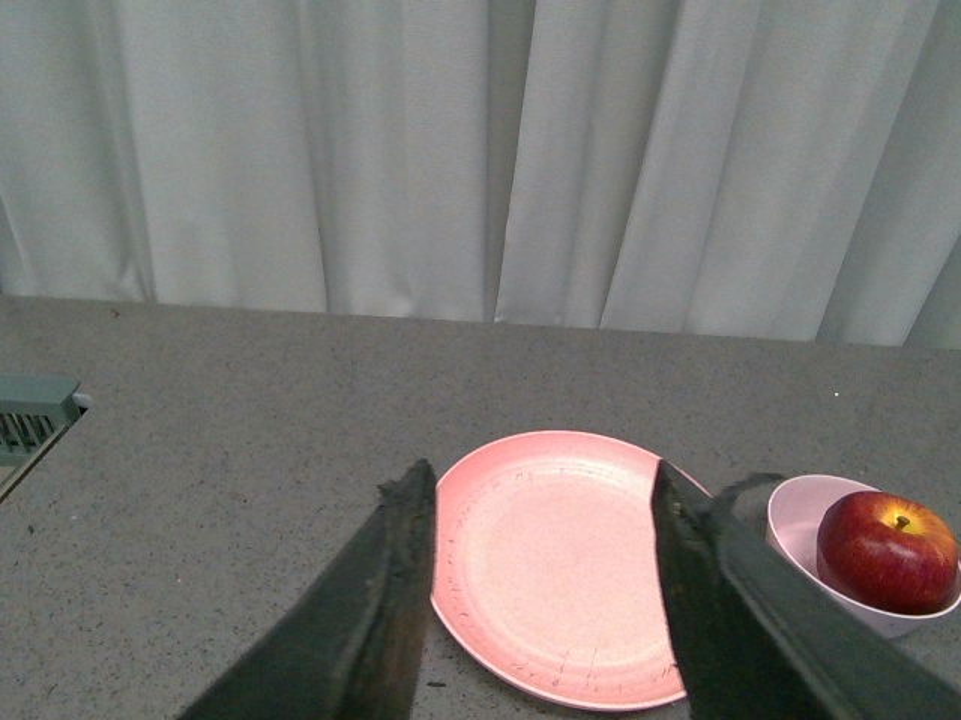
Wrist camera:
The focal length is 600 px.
how far away is the bowl at (x=799, y=503) from the camera in this shot
Use a full sentence.
Answer:
Looking through the camera, the bowl at (x=799, y=503) is about 0.463 metres away.
how far r the fingers from the plate at (x=545, y=591)
Use a full sentence.
Answer:
Right now, the plate at (x=545, y=591) is 0.331 metres from the gripper tips.
how far in front of the tool tip is the apple at (x=886, y=548), along the approach
Use a full sentence.
Answer:
The forward distance from the fingertips along the gripper's axis to the apple at (x=886, y=548) is 0.188 metres.
Up or down in my own frame, to aim at the bowl at (x=799, y=503)? Use a full sentence.
Answer:
The gripper, to aim squarely at the bowl at (x=799, y=503), must move in the image down.
To aim at the apple at (x=886, y=548), where should the TCP go, across and up or down? Use a full sentence.
Answer:
Aiming the tool tip at the apple at (x=886, y=548) without moving forward requires 0.247 metres to the right and 0.219 metres down.
For alignment with the bowl at (x=799, y=503), is a left correction of the hand required?
Answer:
no
